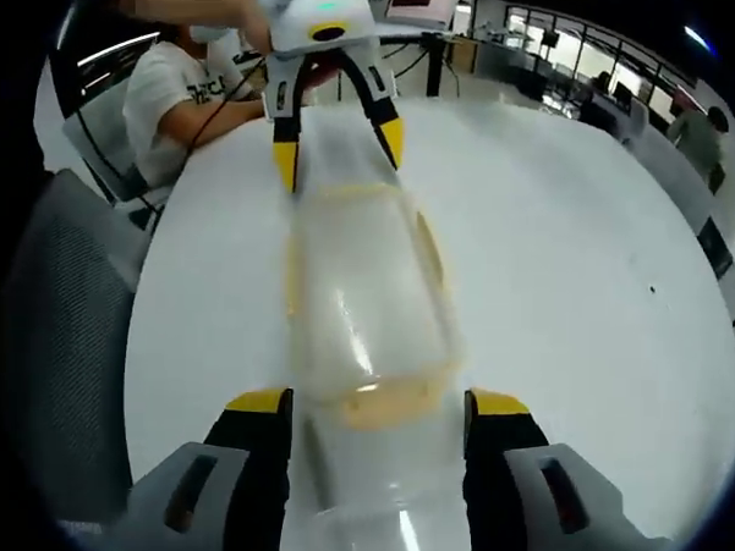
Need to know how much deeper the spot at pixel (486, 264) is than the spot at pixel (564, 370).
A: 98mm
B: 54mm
B
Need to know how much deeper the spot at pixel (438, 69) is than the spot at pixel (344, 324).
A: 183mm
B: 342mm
B
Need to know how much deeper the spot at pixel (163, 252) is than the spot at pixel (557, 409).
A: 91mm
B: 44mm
A
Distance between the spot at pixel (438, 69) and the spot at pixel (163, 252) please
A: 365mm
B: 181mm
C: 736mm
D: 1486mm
C
